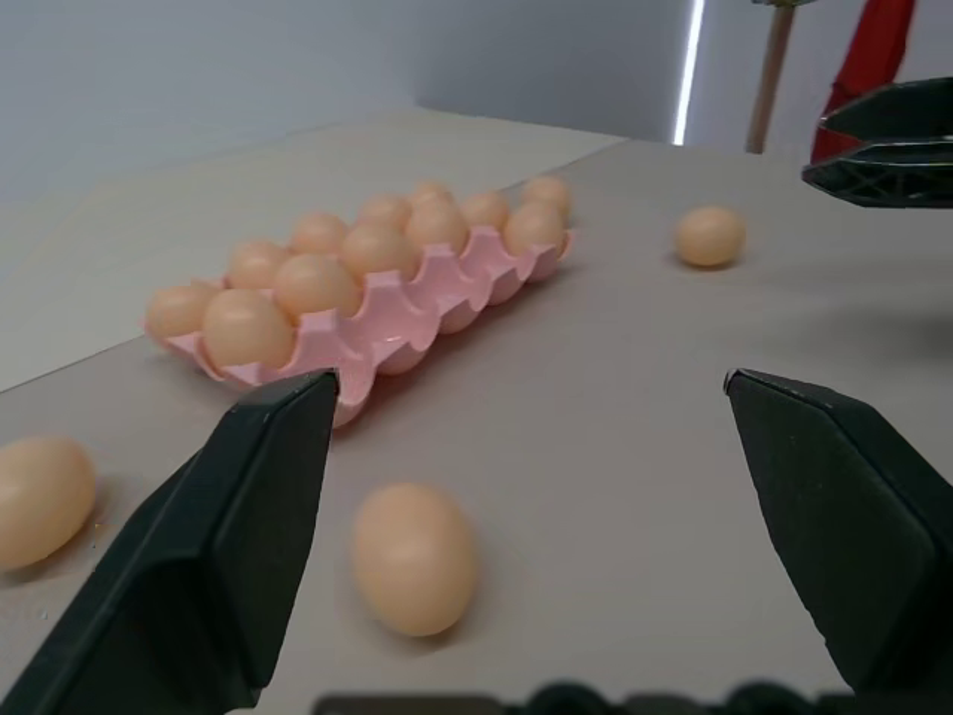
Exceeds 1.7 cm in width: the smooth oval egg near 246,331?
yes
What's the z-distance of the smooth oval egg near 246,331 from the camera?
10.3 in
